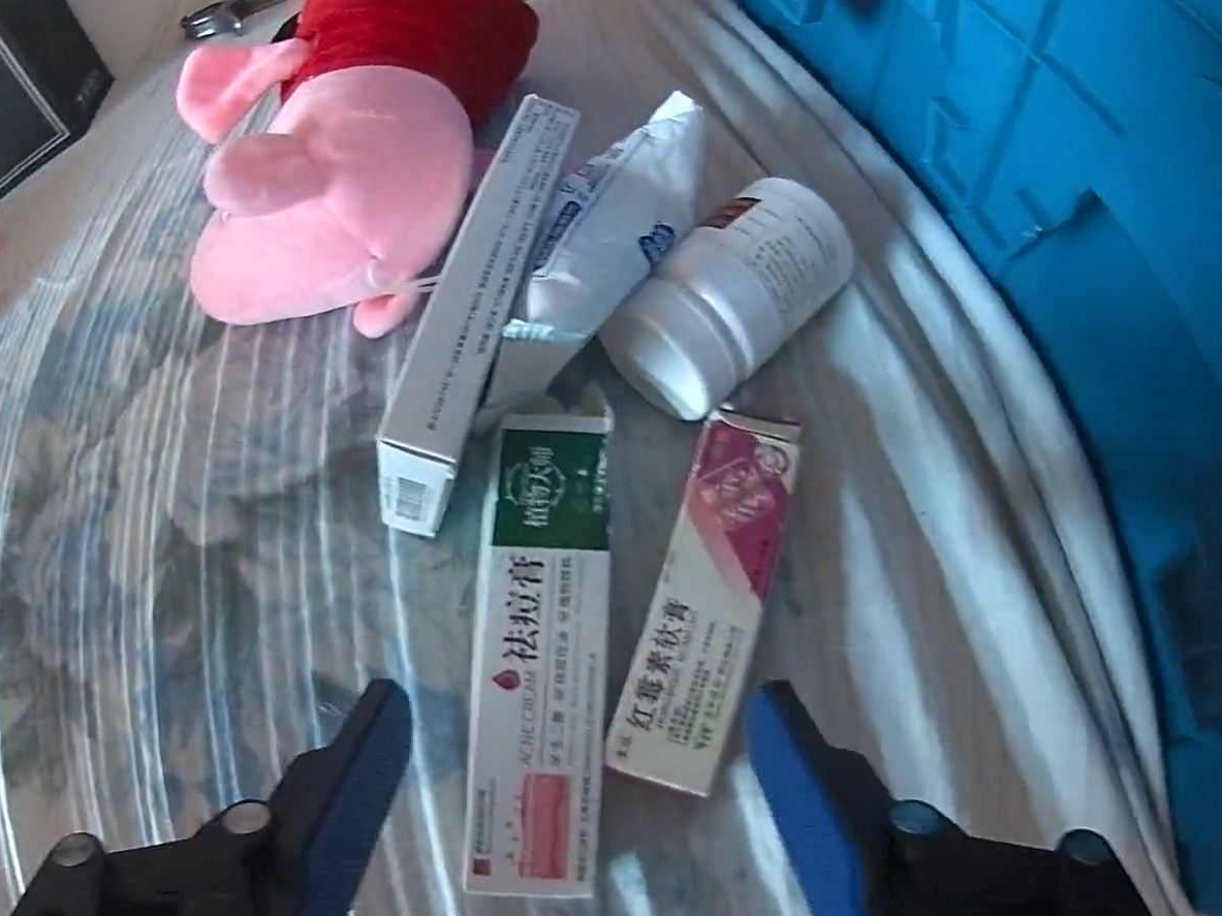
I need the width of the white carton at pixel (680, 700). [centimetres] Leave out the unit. 2.8
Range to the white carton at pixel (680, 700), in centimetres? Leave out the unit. 15.2
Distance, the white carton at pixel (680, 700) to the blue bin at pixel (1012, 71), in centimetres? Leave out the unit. 16.7
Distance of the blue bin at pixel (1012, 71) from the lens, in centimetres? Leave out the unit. 8.4
